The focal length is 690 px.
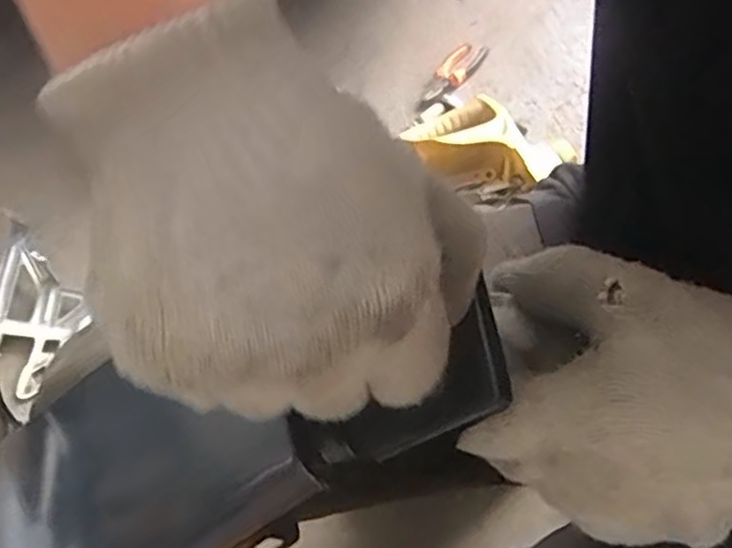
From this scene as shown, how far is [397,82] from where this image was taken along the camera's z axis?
3.676 ft

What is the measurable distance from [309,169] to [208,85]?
0.103 ft

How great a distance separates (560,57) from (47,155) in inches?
34.22

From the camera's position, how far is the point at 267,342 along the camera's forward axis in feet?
0.534

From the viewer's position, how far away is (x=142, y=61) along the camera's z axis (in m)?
0.164

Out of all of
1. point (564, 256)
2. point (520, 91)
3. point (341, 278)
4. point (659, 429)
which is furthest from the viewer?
point (520, 91)

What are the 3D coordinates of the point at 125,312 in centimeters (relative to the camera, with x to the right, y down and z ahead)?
(-6.1, 1.0, 17.6)

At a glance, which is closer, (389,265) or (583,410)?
(389,265)

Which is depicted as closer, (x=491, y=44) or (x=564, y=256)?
(x=564, y=256)

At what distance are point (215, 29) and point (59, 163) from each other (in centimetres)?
109.9

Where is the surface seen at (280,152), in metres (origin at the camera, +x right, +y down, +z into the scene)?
(-0.021, -0.029, 0.167)

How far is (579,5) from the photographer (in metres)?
1.176

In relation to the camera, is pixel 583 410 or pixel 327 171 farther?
pixel 583 410

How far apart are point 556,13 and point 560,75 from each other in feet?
0.608

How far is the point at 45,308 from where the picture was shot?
0.916m

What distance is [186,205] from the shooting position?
0.166 metres

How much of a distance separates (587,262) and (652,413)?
5.9 cm

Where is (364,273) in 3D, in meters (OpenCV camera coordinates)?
(0.000, 0.000, 0.163)

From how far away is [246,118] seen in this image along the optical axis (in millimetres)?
167

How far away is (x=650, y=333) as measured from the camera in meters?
0.213

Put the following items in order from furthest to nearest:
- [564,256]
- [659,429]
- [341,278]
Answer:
[564,256], [659,429], [341,278]

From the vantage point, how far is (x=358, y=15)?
124.9 centimetres
